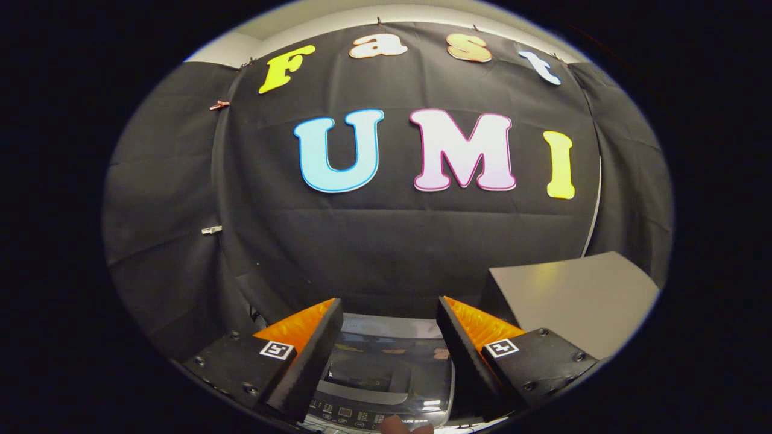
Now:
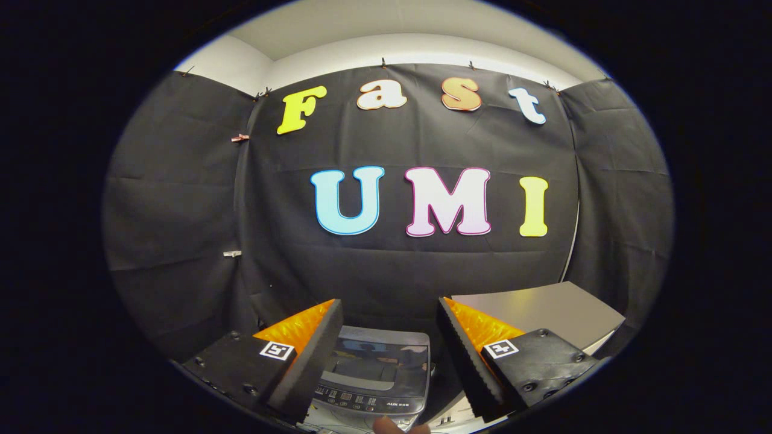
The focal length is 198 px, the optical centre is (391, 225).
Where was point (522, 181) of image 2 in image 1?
[546, 134]
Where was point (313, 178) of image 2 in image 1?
[297, 130]
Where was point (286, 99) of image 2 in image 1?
[270, 62]
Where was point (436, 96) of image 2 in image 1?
[440, 47]
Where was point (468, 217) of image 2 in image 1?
[490, 169]
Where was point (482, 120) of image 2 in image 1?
[495, 72]
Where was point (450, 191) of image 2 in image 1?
[466, 137]
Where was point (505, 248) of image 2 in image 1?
[532, 209]
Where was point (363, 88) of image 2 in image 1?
[356, 41]
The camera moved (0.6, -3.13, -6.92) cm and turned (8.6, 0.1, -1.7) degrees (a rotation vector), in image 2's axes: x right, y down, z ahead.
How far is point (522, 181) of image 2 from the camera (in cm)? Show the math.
In image 1: (546, 134)
Lens distortion: too large to triangulate
Depth: about 29.2 cm
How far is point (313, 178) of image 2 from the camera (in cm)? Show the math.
In image 1: (297, 130)
Lens distortion: too large to triangulate
Depth: about 33.3 cm
